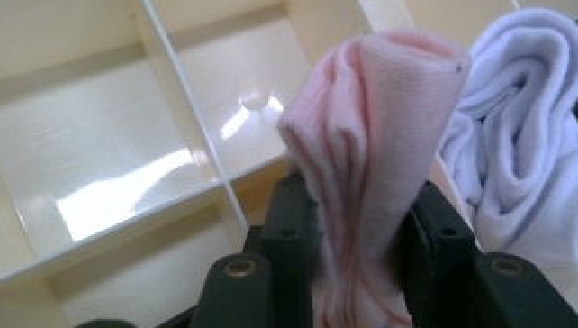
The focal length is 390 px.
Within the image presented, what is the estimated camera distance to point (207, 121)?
14.4 centimetres

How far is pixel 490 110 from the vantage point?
0.386 ft

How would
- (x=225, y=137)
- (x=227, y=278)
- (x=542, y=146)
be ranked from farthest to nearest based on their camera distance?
(x=225, y=137) → (x=542, y=146) → (x=227, y=278)

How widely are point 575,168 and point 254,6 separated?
0.121 m

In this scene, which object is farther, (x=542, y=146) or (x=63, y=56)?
(x=63, y=56)

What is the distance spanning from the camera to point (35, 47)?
0.121m

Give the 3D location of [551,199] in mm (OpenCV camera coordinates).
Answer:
(69, 9, 97)

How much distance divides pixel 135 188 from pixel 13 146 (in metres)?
0.038

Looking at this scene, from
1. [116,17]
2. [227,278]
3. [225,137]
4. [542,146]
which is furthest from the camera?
[225,137]

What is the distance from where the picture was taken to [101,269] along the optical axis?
126mm

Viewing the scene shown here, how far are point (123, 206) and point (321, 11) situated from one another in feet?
0.306

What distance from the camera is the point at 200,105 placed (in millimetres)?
144

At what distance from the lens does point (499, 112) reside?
114mm

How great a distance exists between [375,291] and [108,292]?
0.086 metres

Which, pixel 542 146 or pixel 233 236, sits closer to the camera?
pixel 542 146

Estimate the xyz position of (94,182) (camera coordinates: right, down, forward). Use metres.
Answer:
(-0.063, 0.006, 0.131)

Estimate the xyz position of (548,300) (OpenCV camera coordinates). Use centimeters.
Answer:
(4.1, 2.1, 5.8)

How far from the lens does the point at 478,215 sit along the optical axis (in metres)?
0.109

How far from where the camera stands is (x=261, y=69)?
0.152 metres

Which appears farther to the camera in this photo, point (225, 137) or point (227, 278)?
point (225, 137)

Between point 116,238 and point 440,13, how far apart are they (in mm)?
147

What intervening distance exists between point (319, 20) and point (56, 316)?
4.96 inches

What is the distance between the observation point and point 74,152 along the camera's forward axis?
0.431 feet
